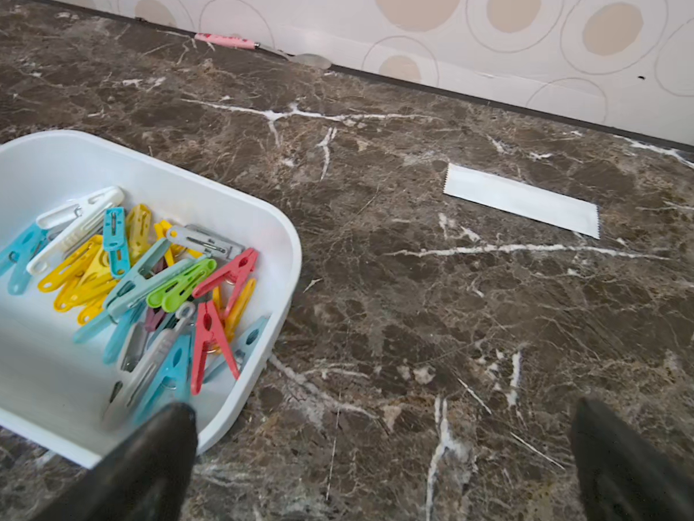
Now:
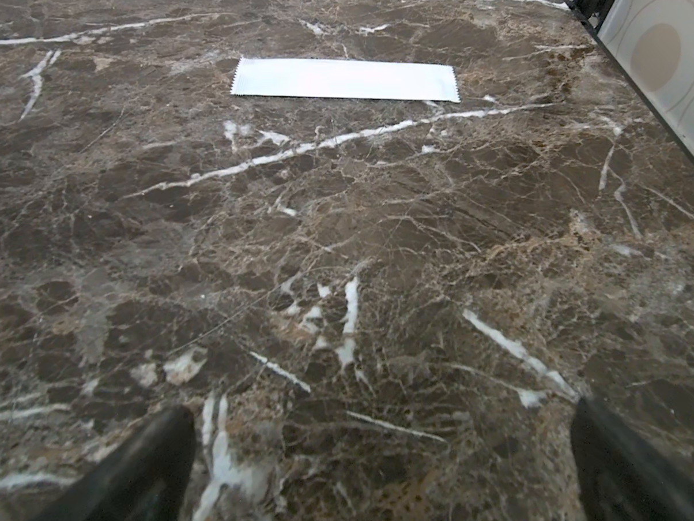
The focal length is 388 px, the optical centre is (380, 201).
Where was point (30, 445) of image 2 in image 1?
[353, 391]
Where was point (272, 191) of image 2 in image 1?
[469, 275]
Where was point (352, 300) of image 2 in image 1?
[516, 366]
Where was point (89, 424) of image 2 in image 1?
[379, 390]
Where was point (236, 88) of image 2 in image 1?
[446, 188]
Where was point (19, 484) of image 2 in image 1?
[351, 409]
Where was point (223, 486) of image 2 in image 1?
[446, 448]
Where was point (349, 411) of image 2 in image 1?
[511, 432]
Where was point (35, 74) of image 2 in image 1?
[324, 145]
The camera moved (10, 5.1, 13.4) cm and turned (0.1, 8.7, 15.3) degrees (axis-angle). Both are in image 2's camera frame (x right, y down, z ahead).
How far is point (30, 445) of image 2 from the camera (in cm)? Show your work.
In image 1: (353, 391)
Lens distortion: small, but non-square pixels can throw off triangulation
Estimated depth ≈ 14.0 cm
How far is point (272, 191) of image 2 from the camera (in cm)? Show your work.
In image 1: (469, 275)
Lens distortion: small
Without the rotation = (469, 275) rotated by (-0.1, -8.7, -15.3) degrees = (425, 256)
Shift in x = 425 - 272 = 153 px
Pixels from centre = 425 - 380 = 45 px
Depth = (focal length × move right - pixels from centre × move ahead) / shift = (388 × 10 - 45 × 13.4) / 153 = (3880 - 603) / 153 = 3277 / 153 = 21.4 cm
